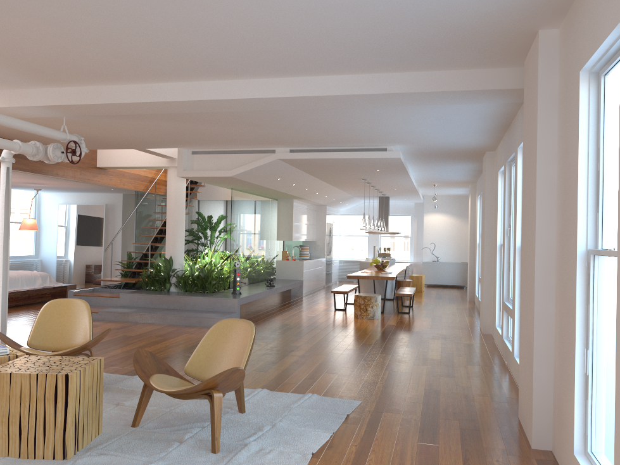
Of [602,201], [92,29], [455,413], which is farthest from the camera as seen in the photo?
[455,413]

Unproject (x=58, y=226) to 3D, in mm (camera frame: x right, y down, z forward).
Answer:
(-6261, -150, 14033)

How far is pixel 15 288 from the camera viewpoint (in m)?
10.5

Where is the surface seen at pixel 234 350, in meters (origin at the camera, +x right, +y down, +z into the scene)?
(-0.56, 0.87, 4.17)

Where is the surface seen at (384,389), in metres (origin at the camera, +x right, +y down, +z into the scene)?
(0.68, 1.43, 5.14)

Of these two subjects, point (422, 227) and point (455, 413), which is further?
point (422, 227)

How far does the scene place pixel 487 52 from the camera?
13.8 ft

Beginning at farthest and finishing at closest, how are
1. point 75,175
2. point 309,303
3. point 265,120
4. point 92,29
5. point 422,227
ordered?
point 422,227, point 309,303, point 75,175, point 265,120, point 92,29

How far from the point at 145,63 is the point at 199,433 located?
297 cm

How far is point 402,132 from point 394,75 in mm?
2247

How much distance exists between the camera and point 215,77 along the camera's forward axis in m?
5.07

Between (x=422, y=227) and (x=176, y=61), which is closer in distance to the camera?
(x=176, y=61)

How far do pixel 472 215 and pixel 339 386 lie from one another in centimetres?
868

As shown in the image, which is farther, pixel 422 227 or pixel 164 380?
pixel 422 227

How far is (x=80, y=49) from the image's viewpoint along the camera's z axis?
437 centimetres

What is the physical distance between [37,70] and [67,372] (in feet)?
9.53

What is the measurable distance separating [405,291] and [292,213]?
3.77 metres

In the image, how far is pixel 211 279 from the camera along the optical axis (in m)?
9.86

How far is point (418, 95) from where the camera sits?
4.86 metres

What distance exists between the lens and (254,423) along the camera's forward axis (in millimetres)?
4092

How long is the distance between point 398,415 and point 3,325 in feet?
14.3

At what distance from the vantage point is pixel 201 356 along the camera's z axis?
424cm

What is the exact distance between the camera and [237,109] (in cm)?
556
